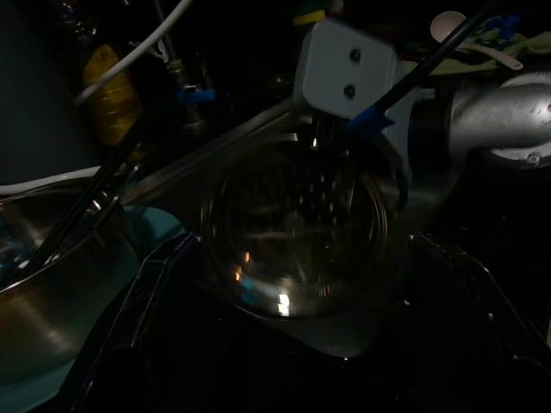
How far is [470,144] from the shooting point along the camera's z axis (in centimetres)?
20.2

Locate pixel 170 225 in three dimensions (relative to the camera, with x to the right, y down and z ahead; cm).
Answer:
(-9.7, 1.9, 30.9)

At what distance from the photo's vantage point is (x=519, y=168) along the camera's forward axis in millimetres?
204

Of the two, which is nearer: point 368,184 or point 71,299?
point 368,184

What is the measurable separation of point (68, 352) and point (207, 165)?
1.146ft

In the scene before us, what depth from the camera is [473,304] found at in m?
0.074

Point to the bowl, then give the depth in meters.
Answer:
[293,233], 0.168 meters

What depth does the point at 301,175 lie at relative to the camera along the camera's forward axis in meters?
0.166

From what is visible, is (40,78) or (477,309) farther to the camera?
(40,78)

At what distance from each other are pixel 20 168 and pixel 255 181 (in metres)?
0.346

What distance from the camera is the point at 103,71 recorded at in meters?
0.490

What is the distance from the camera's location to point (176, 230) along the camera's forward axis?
301 millimetres

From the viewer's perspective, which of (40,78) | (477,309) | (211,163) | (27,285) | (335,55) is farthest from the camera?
(211,163)

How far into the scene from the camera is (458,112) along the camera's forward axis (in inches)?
7.83

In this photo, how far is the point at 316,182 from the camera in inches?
6.58

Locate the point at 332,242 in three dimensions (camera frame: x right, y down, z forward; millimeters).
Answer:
(25, 18, 167)

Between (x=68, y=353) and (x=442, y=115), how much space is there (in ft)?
0.886
